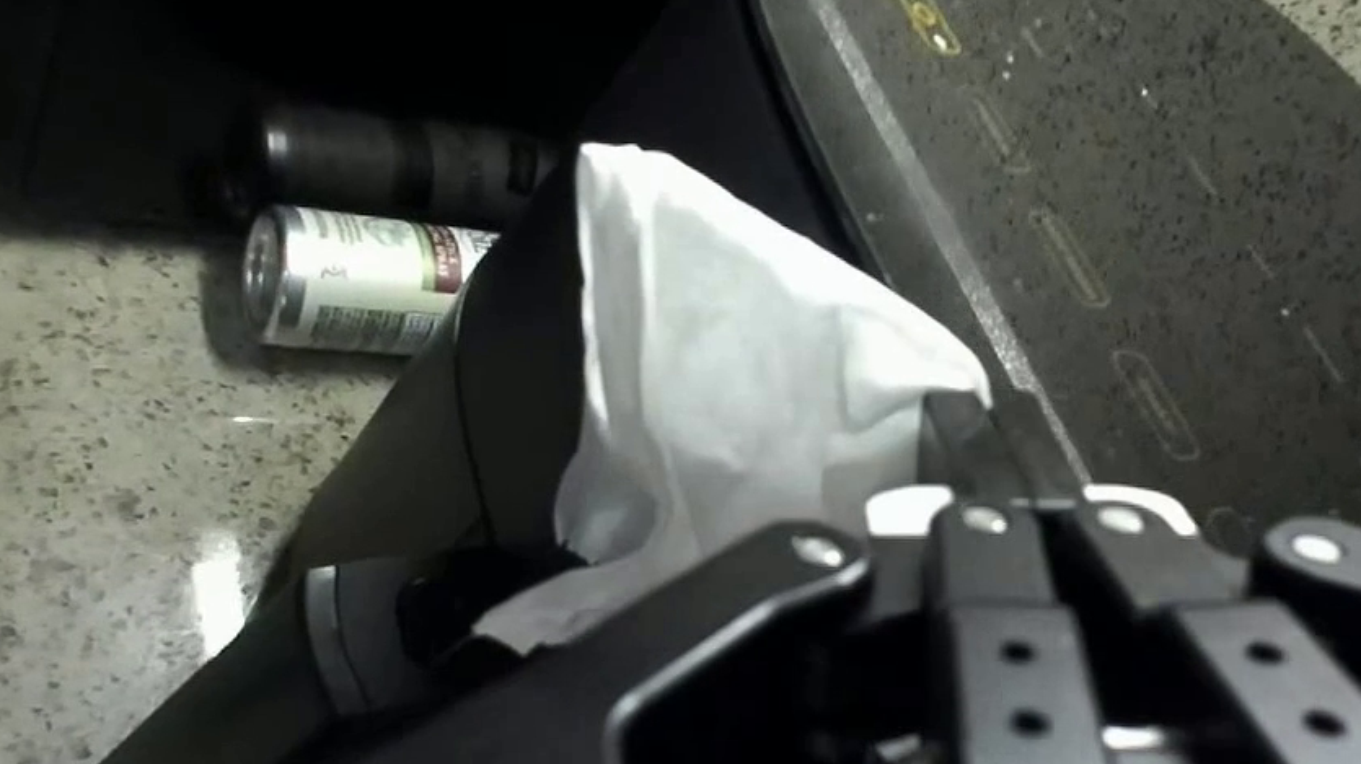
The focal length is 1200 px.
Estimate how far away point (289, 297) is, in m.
0.43
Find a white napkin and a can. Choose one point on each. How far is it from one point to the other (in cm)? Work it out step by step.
White napkin: at (763, 359), depth ≈ 16.9 cm
Can: at (351, 277), depth ≈ 44.4 cm
Offset in the image plane ≈ 15.9 cm
Depth offset = 44.4 − 16.9 = 27.5 cm
Distance = √(offset in the image plane² + depth offset²) = √(15.9² + 27.5²) = 31.8 cm
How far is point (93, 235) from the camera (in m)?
0.45
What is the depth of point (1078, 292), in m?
0.22
